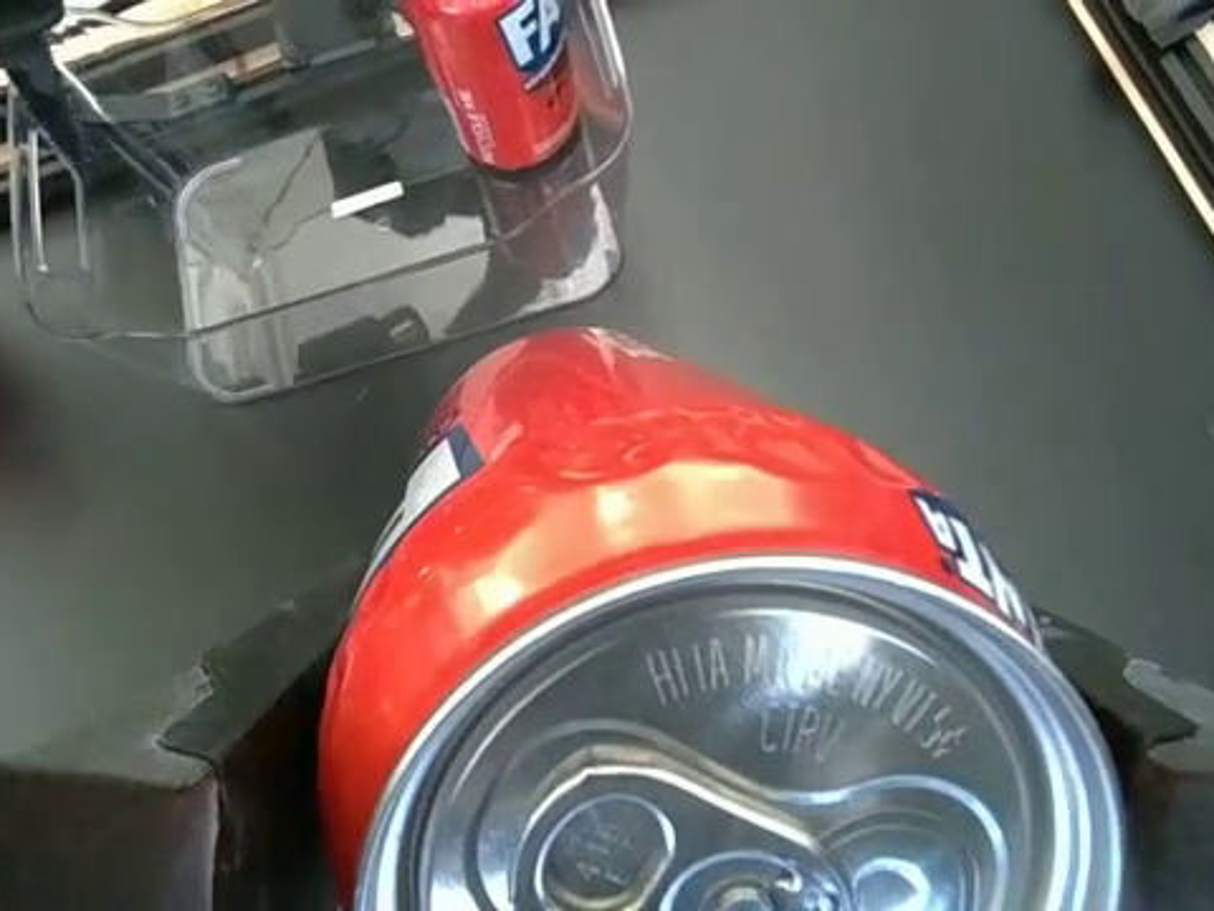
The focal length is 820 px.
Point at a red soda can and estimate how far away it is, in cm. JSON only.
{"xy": [701, 697], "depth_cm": 5.5}
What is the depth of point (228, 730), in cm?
6.2
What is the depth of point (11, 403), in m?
0.445
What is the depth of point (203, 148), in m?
0.457
